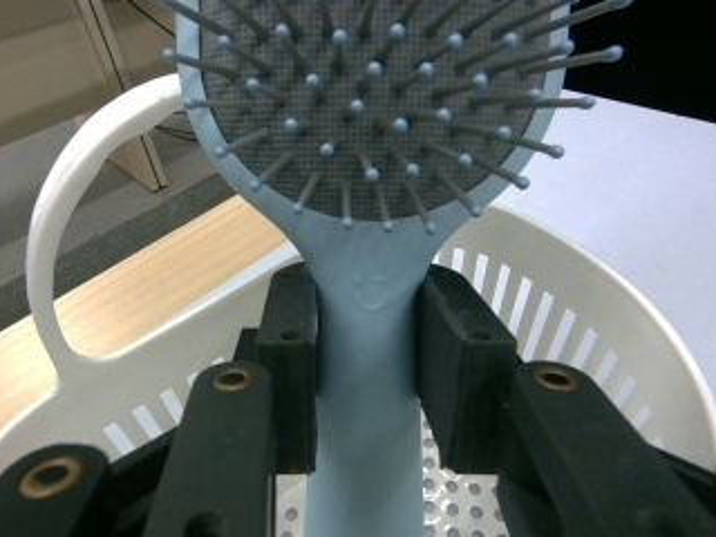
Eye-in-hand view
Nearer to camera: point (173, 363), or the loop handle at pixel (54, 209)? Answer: the loop handle at pixel (54, 209)
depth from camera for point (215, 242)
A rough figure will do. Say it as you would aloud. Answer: thirty-five centimetres
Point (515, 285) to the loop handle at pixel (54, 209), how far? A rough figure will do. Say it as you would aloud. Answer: thirteen centimetres
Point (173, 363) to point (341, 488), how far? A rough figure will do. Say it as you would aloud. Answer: six centimetres
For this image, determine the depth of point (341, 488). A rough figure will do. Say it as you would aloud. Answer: ten centimetres
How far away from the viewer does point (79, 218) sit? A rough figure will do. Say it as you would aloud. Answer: one hundred fifty centimetres
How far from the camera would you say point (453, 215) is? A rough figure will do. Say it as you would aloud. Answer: eight centimetres
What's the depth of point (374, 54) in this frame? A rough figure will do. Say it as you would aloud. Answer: eight centimetres
